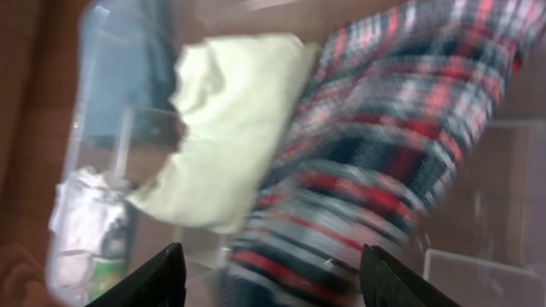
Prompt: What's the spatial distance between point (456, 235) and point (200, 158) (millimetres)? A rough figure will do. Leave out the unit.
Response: 219

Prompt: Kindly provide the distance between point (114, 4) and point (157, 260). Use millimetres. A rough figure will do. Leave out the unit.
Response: 284

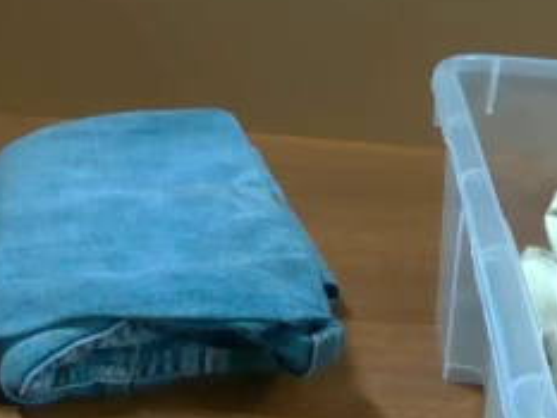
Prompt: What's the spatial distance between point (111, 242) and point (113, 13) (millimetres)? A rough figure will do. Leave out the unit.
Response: 270

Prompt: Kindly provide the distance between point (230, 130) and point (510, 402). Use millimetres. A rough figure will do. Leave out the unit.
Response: 359

